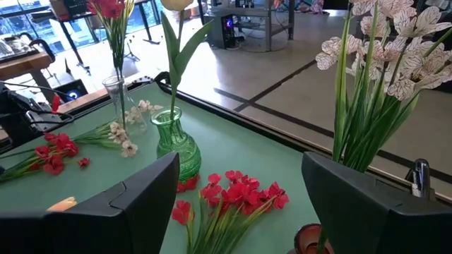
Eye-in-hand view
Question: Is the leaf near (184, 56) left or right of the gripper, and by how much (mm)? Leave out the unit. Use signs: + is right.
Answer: -58

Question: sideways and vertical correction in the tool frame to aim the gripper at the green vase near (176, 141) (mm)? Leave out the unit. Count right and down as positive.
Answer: -87, 97

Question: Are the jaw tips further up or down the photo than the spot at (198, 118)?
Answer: down

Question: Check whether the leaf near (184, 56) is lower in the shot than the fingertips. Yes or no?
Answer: no

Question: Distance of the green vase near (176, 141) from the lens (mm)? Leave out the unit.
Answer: 366

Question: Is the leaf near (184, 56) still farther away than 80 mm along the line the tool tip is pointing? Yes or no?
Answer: yes

